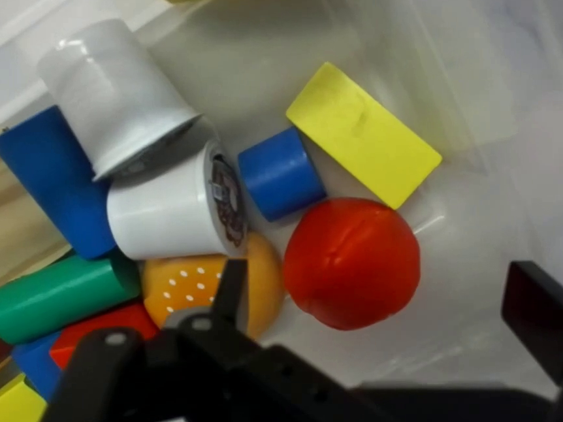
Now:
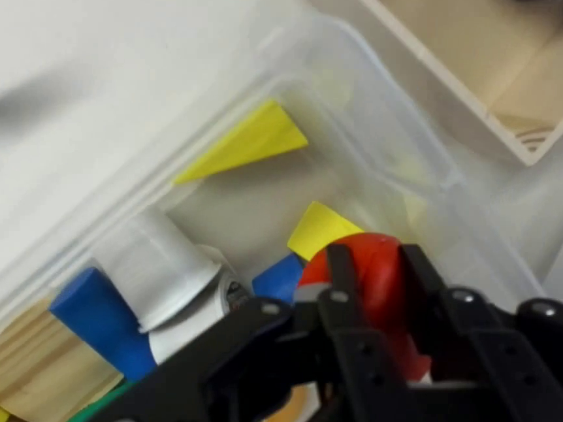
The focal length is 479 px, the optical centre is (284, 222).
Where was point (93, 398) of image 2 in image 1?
[30, 268]
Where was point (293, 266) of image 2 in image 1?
[292, 142]
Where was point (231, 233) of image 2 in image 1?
[220, 90]
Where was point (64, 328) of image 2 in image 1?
[7, 172]
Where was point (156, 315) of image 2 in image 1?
[113, 155]
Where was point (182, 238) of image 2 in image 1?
[158, 69]
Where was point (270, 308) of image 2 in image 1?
on the gripper
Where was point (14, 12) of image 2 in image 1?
out of view
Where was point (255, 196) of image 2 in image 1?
[256, 47]
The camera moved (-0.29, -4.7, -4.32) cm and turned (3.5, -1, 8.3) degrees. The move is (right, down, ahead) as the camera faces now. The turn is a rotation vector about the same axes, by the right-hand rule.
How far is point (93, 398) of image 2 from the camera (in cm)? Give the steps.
Same point in image 1: (30, 268)
Lens distortion: small
Corrected for the turn = (30, 268) rotated by (-3.5, 1, -8.3) degrees = (49, 333)
Disparity in y = 333 - 398 = -65 px
Pixels from centre = 333 - 222 = 111 px
Depth = (focal length * move down - pixels from centre * move ahead) / disparity = (479 * (-4.7) - 111 * (-4.32)) / (-65) = (-2251.3 - (-479.52)) / (-65) = -1771.78 / (-65) = 27.3 cm
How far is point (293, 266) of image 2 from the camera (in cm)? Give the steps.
Same point in image 1: (292, 142)
Lens distortion: small
Corrected for the turn = (292, 142) rotated by (-3.5, 1, -8.3) degrees = (291, 171)
Disparity in y = 171 - 266 = -95 px
Pixels from centre = 171 - 222 = -51 px
Depth = (focal length * move down - pixels from centre * move ahead) / disparity = (479 * (-4.7) - (-51) * (-4.32)) / (-95) = (-2251.3 - 220.32) / (-95) = -2471.62 / (-95) = 26.0 cm
